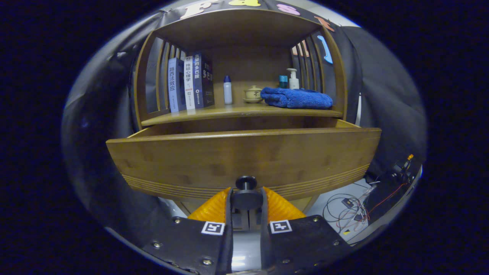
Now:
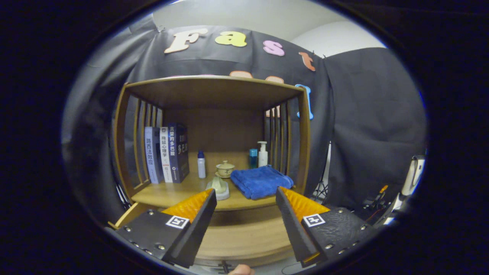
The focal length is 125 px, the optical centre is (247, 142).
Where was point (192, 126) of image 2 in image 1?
[217, 60]
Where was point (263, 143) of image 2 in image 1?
[293, 70]
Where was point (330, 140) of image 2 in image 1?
[359, 91]
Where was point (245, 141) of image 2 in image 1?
[273, 72]
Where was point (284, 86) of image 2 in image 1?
[306, 19]
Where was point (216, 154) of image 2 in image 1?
[243, 83]
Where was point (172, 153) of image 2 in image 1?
[197, 76]
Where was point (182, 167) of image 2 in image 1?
[207, 93]
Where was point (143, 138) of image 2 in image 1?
[166, 67]
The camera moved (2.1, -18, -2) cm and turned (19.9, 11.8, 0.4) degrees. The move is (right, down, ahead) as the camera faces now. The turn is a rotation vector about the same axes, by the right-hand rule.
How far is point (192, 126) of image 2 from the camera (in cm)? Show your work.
In image 1: (217, 60)
Lens distortion: too large to triangulate
Depth ≈ 57.5 cm
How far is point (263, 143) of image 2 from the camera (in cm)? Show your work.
In image 1: (293, 70)
Lens distortion: too large to triangulate
Depth ≈ 56.3 cm
